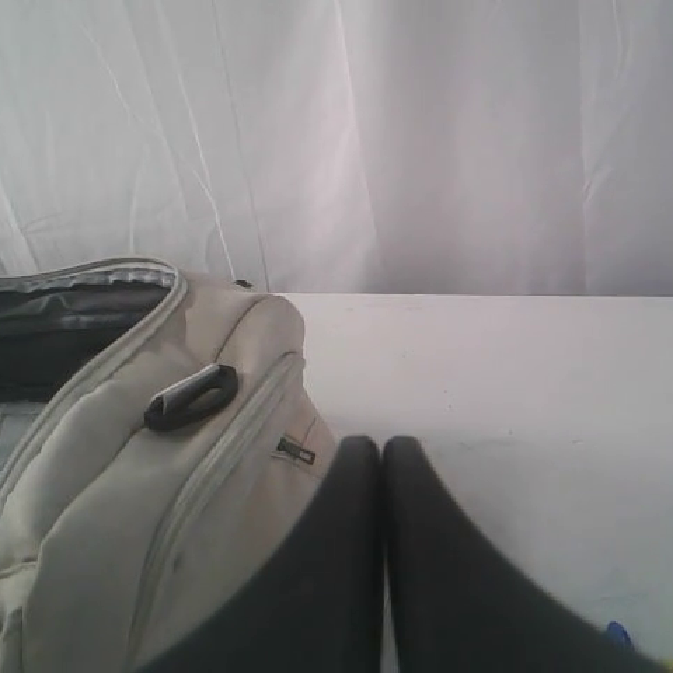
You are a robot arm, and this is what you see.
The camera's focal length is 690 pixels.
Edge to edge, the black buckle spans 2 centimetres.
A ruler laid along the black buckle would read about 5 centimetres.
